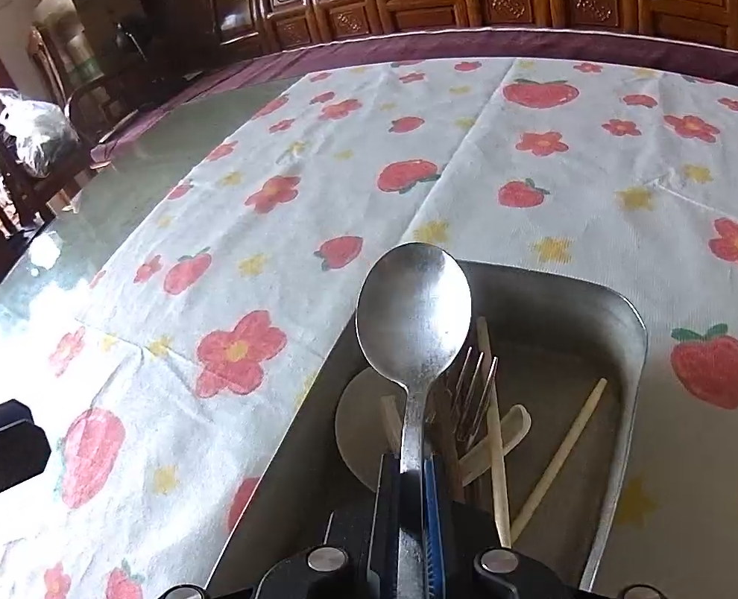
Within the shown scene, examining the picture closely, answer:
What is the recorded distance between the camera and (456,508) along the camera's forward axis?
94 mm

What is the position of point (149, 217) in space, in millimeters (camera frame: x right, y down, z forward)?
(-256, -101, 489)

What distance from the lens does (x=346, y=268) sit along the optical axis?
312 millimetres

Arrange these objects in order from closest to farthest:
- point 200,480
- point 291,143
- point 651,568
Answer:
point 651,568 < point 200,480 < point 291,143

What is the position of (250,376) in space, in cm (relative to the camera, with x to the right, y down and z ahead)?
(-7.2, 4.6, 27.1)

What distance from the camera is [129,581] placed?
198mm

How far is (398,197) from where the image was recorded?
1.158 ft

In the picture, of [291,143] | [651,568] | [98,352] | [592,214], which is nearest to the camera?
[651,568]

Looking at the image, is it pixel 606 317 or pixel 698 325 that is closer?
pixel 606 317

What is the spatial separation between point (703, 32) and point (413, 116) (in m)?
0.911

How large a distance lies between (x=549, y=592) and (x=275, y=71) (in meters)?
1.354

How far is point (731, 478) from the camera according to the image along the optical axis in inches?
5.75

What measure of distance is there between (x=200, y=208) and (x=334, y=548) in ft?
1.422

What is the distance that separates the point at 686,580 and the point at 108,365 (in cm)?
40.2

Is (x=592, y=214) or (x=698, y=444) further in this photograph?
(x=592, y=214)

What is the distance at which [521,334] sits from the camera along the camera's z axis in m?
0.214

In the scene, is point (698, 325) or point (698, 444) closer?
point (698, 444)

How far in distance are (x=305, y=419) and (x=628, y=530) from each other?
14.4 centimetres

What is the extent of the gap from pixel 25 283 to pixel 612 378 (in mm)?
706

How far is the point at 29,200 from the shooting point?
1270mm

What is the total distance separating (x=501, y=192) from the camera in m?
0.323

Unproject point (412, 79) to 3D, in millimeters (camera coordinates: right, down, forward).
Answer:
(49, -281, 534)

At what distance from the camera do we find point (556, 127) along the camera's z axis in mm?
371
